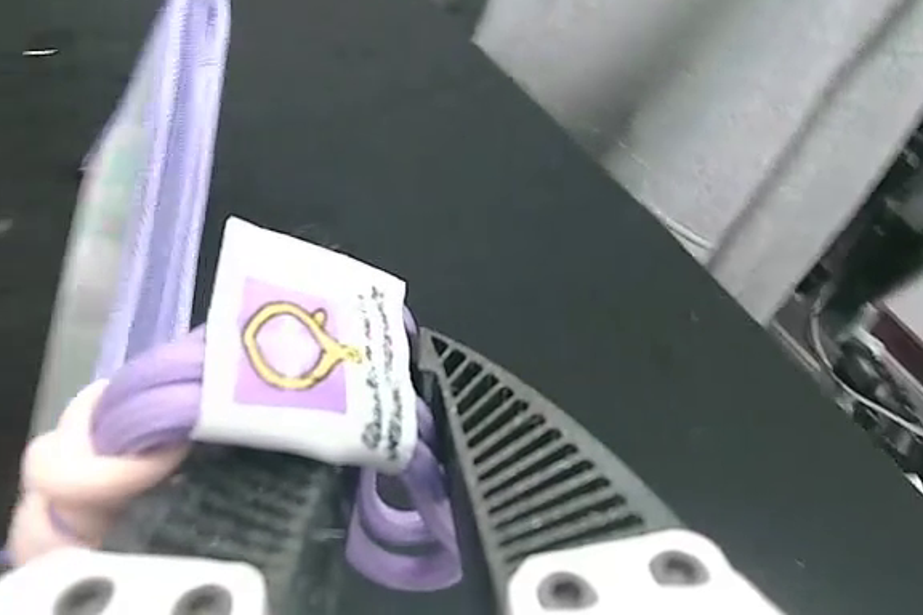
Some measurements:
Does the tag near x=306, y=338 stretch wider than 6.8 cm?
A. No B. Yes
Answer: A
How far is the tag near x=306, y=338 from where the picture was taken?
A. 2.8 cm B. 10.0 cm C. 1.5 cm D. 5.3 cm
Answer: B
